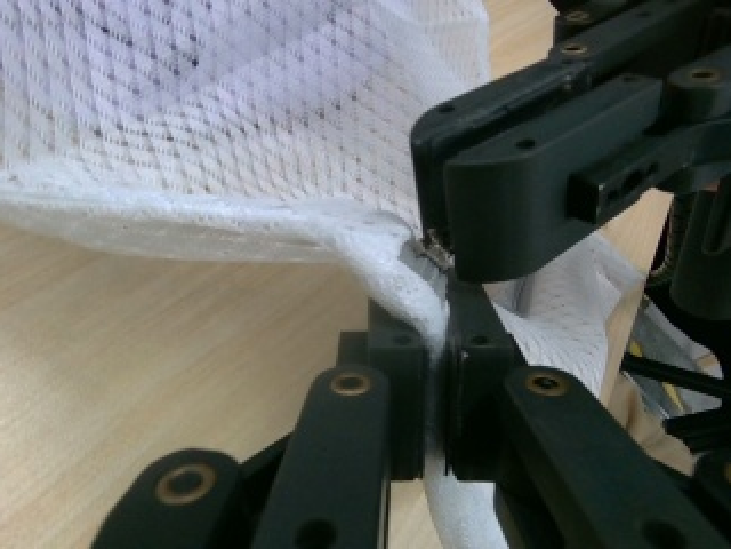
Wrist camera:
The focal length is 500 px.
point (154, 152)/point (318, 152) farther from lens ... Point (318, 152)
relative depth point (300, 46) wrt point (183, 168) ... 3.2 cm
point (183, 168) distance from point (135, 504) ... 13.6 cm
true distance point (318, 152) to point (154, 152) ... 6.3 cm
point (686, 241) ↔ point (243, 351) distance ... 15.2 cm
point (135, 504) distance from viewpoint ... 5.4 cm
